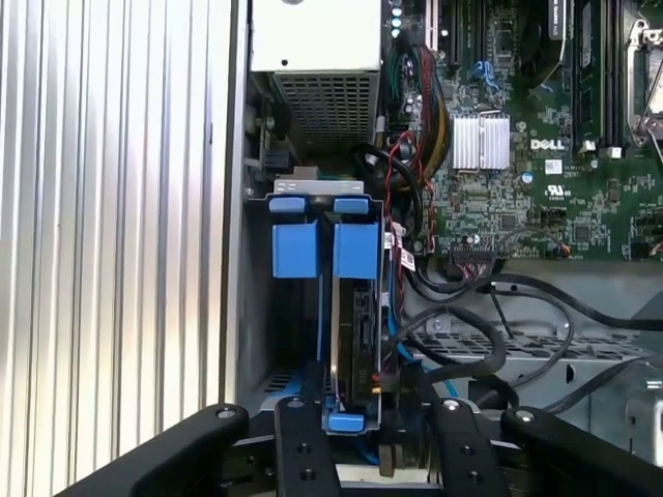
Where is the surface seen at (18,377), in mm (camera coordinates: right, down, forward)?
(-283, 112, 367)

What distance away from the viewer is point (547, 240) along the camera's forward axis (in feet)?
1.074

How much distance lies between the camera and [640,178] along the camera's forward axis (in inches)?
12.79

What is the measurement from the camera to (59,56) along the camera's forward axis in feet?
1.240

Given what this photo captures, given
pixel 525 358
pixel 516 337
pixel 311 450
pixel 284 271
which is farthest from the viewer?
pixel 516 337

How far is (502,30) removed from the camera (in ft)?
1.095

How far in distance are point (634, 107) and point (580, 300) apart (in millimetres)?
161

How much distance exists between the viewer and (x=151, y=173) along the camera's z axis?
37.2 centimetres

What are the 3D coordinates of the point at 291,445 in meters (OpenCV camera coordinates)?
(-0.009, 0.043, 0.092)

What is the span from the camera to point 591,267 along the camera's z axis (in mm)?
334

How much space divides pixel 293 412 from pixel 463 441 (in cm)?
4.3

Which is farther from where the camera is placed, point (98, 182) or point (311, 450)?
point (98, 182)

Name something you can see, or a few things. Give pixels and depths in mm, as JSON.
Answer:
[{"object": "disk", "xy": [356, 330], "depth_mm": 202}]

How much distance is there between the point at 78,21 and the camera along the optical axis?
378 mm

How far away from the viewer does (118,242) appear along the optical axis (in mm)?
370

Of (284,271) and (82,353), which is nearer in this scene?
(284,271)

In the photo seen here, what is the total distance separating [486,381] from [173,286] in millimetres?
269

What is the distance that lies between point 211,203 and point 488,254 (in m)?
0.242
